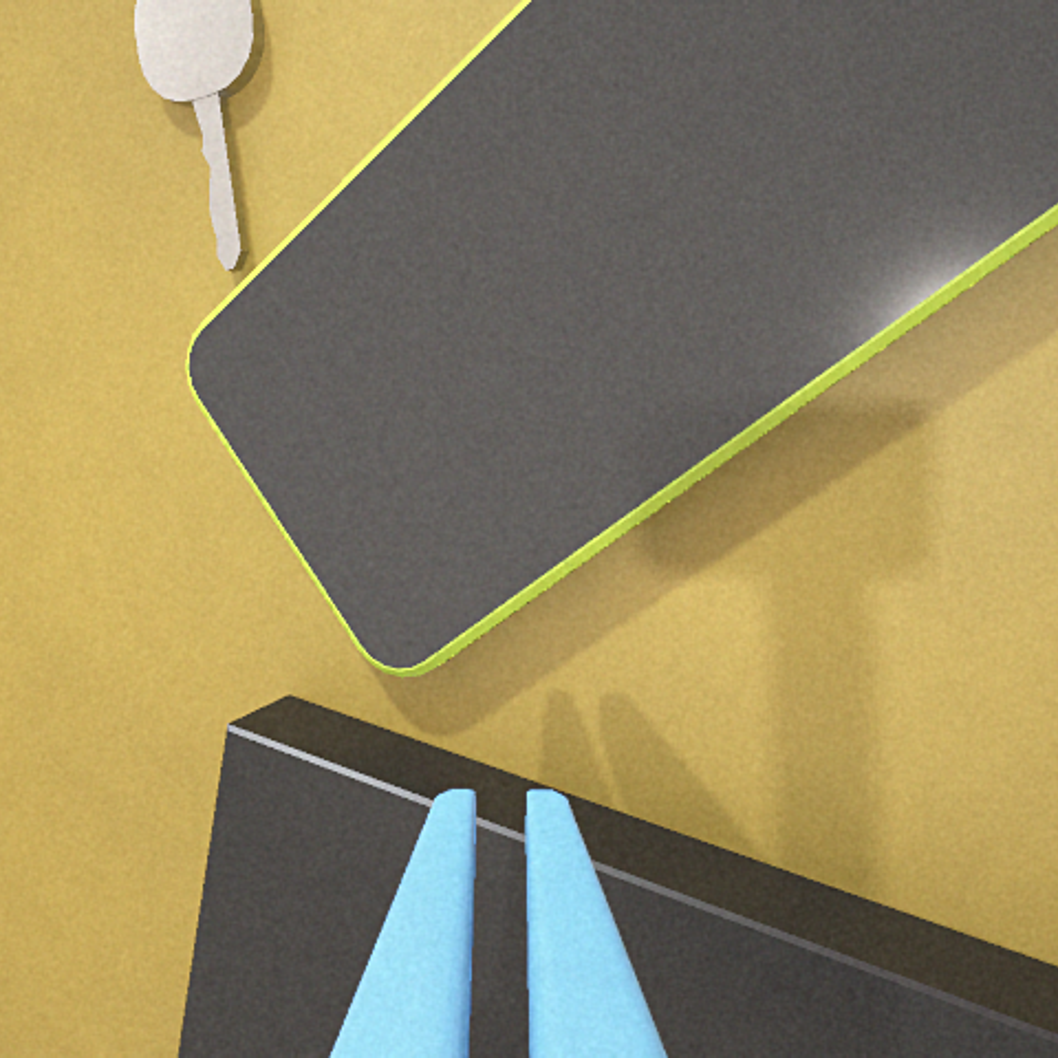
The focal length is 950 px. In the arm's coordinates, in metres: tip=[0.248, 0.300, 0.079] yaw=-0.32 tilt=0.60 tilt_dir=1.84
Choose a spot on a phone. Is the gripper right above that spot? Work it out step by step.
Phone: pixel (649, 267)
Going straight down, the gripper lands at: (624, 677)
Error right in the picture ~ 0.004 m
Error up in the picture ~ 0.067 m
Picture right, in the arm's axes = (cos(yaw), sin(yaw)) = (cos(-0.32), sin(-0.32)) = (0.949, -0.315)
Picture up, in the arm's axes = (-sin(yaw), cos(yaw)) = (0.315, 0.949)
Move = error right * picture right + error up * picture up = 0.004 * (0.949, -0.315) + 0.067 * (0.315, 0.949) = (0.025, 0.062) m
Goal = tip + move = (0.248, 0.300) + (0.025, 0.062) = (0.273, 0.362) m
Distance to move = sqrt(0.025**2 + 0.062**2) = 0.067 m
Lined up (within 0.02 m)? 0.067 >= 0.02, so no
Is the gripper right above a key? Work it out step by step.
Key: pixel (201, 78)
Going straight down, the gripper lands at: (624, 677)
Error right in the picture ~ -0.080 m
Error up in the picture ~ 0.106 m
Picture right, in the arm's axes = (cos(yaw), sin(yaw)) = (cos(-0.32), sin(-0.32)) = (0.949, -0.315)
Picture up, in the arm's axes = (-sin(yaw), cos(yaw)) = (0.315, 0.949)
Move = error right * picture right + error up * picture up = -0.080 * (0.949, -0.315) + 0.106 * (0.315, 0.949) = (-0.043, 0.126) m
Goal = tip + move = (0.248, 0.300) + (-0.043, 0.126) = (0.205, 0.426) m
Distance to move = sqrt((-0.043)**2 + 0.126**2) = 0.133 m
Lined up (within 0.02 m)? 0.133 >= 0.02, so no
